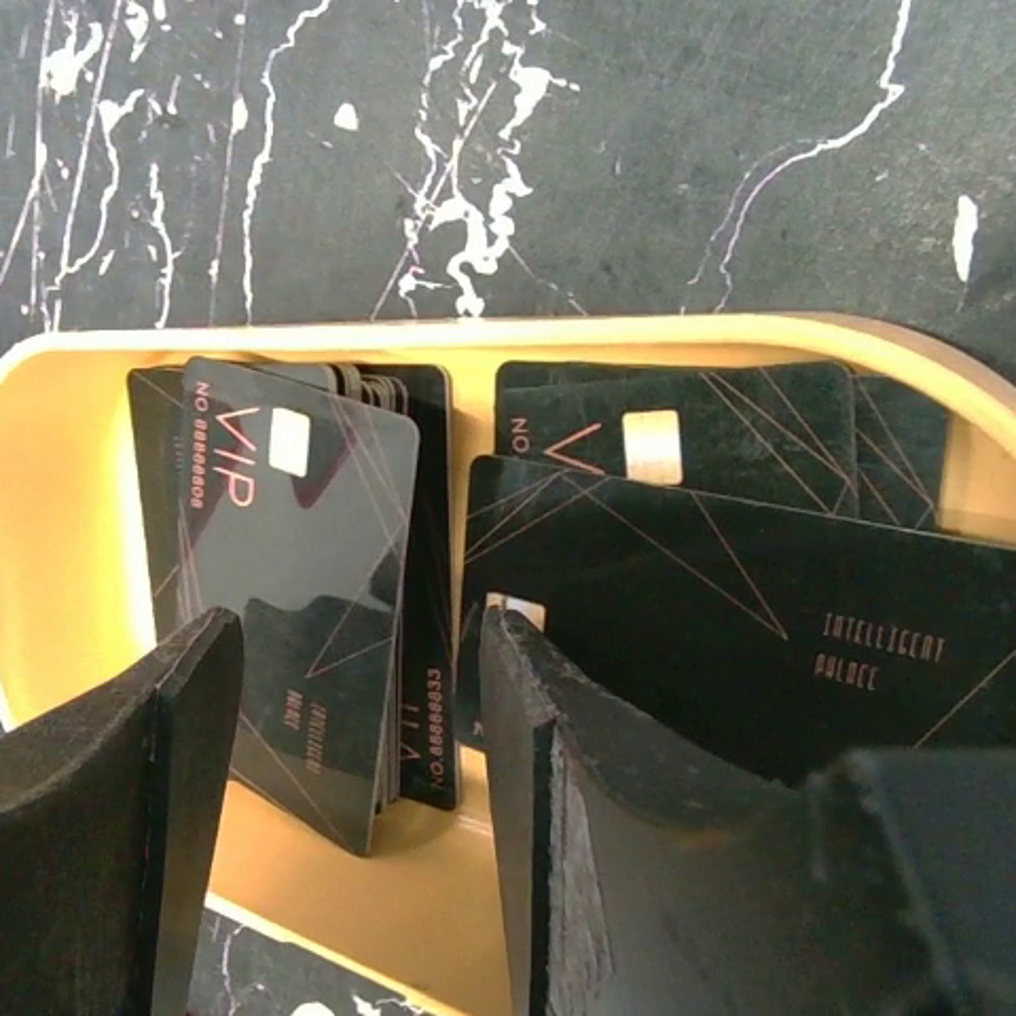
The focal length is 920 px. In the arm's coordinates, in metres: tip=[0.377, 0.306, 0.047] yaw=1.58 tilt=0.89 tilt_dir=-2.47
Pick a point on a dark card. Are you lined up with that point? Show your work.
Dark card: at (803, 633)
Spot straight below the gripper: (395, 609)
Error right in the image ≈ 0.064 m
Error up in the image ≈ 0.005 m (measured in the arm's xy plane; from this camera angle, the point appears below the landing spot)
Image right, in the arm's axes = (cos(yaw), sin(yaw)) = (cos(1.58), sin(1.58)) = (-0.009, 1.000)
Image up, in the arm's axes = (-sin(yaw), cos(yaw)) = (-1.000, -0.009)
Move = error right × image right + error up × image up = 0.064 × (-0.009, 1.000) + 0.005 × (-1.000, -0.009) = (-0.006, 0.064) m
New position = tip + move = (0.377, 0.306) + (-0.006, 0.064) = (0.371, 0.370) m
Length of the move = √((-0.006)² + 0.064²) = 0.064 m
Lined up (within 0.02 m)? 0.064 ≥ 0.02, so no
